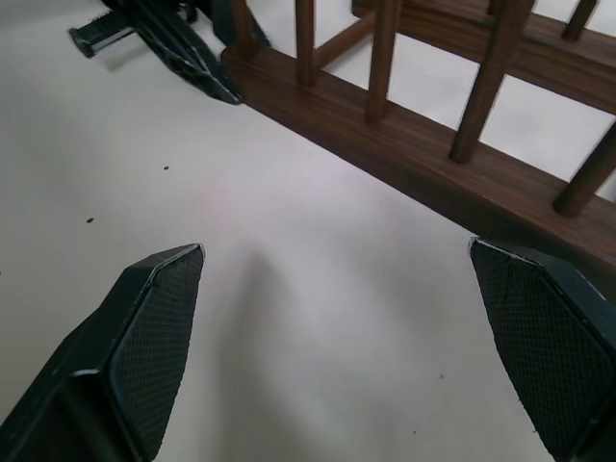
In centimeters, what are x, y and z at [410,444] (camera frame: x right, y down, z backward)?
(2.9, 5.8, -10.2)

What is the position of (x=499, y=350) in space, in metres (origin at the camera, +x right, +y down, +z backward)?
(0.045, 0.027, -0.086)

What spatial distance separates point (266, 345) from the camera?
12.2 cm

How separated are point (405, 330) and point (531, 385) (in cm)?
4.8

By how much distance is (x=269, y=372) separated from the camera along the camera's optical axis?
0.383 feet

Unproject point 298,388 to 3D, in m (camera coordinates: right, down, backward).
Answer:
(-0.001, 0.047, -0.114)

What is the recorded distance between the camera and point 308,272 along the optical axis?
5.36 inches

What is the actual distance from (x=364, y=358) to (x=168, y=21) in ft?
0.595

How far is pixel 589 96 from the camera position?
0.185 m

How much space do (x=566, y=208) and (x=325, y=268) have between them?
0.270ft

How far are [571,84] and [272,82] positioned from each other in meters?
0.150

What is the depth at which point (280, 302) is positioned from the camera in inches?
5.12

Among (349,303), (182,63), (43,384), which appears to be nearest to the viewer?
(43,384)

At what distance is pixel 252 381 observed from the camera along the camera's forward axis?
0.378 ft

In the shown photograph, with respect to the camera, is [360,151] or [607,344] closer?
[607,344]

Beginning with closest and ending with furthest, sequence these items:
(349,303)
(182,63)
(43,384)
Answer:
(43,384) → (349,303) → (182,63)

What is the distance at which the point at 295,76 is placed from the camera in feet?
0.612

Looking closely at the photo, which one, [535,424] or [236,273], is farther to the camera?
[236,273]

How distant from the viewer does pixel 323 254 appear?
0.459ft

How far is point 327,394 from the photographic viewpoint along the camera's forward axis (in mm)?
112

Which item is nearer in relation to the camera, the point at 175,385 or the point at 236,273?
the point at 175,385

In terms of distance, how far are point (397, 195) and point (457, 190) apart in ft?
0.080

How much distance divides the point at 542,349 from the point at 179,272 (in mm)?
75
